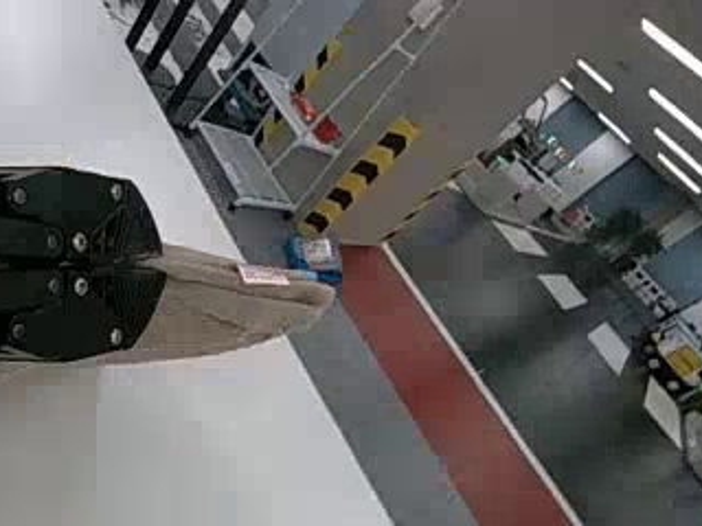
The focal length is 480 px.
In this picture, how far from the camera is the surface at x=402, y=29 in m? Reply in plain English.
The range from the camera to the surface at x=402, y=29 is 2.23 m.
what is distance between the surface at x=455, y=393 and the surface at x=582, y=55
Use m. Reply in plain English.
From the surface at x=455, y=393 to the surface at x=582, y=55 it is 1.88 m.
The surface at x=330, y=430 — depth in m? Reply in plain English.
Measured from the camera, the surface at x=330, y=430 is 0.51 m away.
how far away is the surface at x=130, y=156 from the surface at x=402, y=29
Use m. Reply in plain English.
The distance from the surface at x=402, y=29 to the surface at x=130, y=156 is 1.98 m.
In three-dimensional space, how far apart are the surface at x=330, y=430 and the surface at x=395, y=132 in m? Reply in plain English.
In the real scene, the surface at x=330, y=430 and the surface at x=395, y=132 are separated by 1.90 m, point to point.
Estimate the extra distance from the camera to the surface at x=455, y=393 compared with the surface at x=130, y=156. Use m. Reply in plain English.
The surface at x=455, y=393 is more remote from the camera than the surface at x=130, y=156 by 2.01 m.
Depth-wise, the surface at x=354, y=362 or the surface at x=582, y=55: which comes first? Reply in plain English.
Between the surface at x=582, y=55 and the surface at x=354, y=362, the nearer to the camera turns out to be the surface at x=354, y=362.
